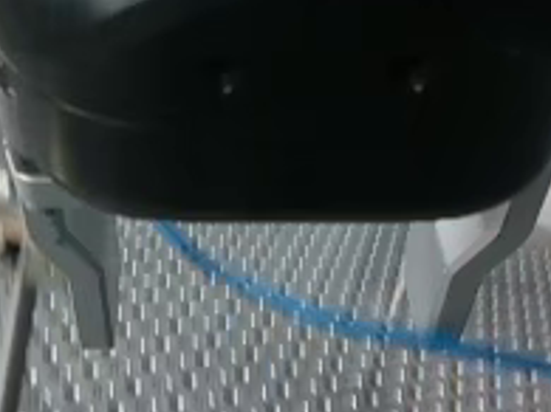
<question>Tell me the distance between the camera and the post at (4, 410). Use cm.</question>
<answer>23.8 centimeters</answer>
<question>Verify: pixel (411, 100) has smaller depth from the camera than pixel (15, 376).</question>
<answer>Yes</answer>
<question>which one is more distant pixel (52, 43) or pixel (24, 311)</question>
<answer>Pixel (24, 311)</answer>
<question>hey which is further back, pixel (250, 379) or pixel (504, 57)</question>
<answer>Pixel (250, 379)</answer>
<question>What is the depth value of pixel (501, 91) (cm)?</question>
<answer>8.6 centimeters</answer>
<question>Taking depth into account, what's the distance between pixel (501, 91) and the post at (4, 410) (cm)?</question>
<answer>19.4 centimeters</answer>
